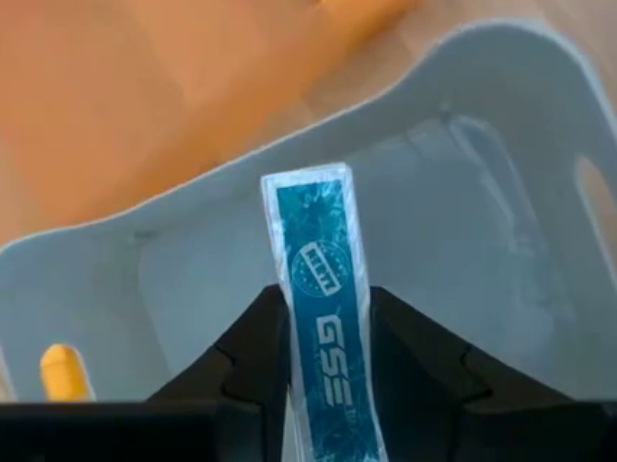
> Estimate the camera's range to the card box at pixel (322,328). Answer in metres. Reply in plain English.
The distance between the lens and the card box at pixel (322,328) is 0.09 m.
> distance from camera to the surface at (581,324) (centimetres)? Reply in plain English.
The range from the camera to the surface at (581,324) is 18 cm.
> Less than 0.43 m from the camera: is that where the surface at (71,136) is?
Yes
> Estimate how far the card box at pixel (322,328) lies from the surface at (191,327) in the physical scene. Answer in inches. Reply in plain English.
The segment joining the surface at (191,327) and the card box at pixel (322,328) has a length of 6 in.
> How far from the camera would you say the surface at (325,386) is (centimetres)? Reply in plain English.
Measured from the camera, the surface at (325,386) is 9 cm away.
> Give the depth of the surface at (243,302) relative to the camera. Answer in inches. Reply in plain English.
The range from the camera to the surface at (243,302) is 8 in.
